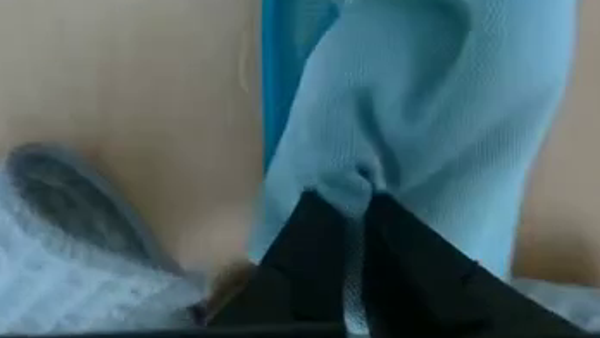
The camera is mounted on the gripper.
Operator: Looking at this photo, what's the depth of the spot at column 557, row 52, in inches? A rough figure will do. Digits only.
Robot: 4
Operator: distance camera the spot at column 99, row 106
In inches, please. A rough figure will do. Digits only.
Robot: 6
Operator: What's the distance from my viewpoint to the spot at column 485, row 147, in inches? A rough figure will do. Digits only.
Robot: 4
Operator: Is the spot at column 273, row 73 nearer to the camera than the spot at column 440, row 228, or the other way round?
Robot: spot at column 440, row 228
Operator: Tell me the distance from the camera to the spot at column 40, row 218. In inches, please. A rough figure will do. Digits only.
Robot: 5
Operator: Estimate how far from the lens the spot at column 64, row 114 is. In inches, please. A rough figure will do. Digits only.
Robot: 6
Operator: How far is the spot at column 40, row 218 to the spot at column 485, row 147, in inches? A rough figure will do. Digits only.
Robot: 4
